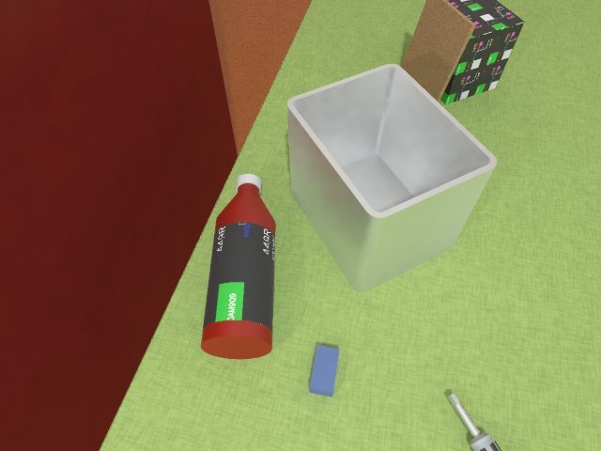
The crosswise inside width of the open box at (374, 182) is 13 cm.
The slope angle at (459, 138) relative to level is 90 deg.
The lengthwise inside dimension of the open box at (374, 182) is 16 cm.
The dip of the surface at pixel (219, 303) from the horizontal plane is 27 deg.
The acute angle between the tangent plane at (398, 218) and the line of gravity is 0 deg.
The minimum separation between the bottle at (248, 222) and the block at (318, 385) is 4 cm.
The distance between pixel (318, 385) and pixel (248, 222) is 18 cm.
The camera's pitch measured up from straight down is 34 deg.
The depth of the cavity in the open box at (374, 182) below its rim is 14 cm.
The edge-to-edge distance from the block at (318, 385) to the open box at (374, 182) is 7 cm.
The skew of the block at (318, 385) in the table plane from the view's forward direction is 12 deg.
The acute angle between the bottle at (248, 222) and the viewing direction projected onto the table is 0 deg.
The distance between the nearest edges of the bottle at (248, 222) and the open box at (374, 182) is 4 cm.
